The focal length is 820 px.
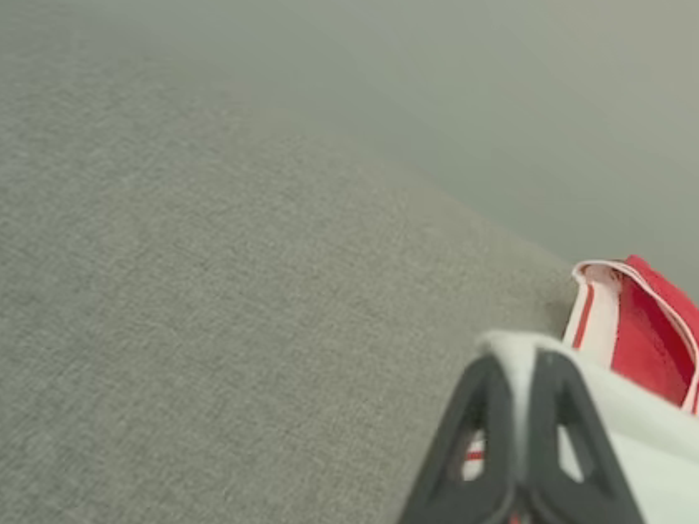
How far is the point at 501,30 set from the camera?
66.4 cm

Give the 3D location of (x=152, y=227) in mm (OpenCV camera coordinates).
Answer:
(-67, -12, 298)

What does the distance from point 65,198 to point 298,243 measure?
0.268 ft

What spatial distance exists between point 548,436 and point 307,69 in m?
0.674

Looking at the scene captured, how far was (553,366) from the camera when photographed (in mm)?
93

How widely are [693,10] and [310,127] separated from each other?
0.362 m

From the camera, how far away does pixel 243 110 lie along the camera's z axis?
0.411 m

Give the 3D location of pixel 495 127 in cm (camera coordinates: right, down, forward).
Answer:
(12.6, -11.6, 70.0)

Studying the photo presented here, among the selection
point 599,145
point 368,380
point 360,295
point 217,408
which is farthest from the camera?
point 599,145

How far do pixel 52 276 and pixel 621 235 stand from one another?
55.6 cm

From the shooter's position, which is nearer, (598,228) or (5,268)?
(5,268)

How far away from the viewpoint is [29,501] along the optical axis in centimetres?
19.9

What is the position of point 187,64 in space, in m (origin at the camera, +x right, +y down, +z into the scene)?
(-0.080, -0.099, 0.437)

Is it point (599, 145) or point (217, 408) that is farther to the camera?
point (599, 145)

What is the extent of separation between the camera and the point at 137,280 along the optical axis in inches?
10.73

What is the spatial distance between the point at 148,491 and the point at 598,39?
0.552 metres

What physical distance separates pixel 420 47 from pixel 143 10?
0.242m

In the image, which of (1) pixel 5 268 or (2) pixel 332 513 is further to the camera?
(1) pixel 5 268

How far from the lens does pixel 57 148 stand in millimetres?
319

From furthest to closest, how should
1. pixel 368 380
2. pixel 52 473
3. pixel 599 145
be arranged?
pixel 599 145 → pixel 368 380 → pixel 52 473

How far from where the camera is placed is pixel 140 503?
20.8 cm

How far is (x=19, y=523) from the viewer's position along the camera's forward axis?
19.4cm

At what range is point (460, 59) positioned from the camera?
684 mm
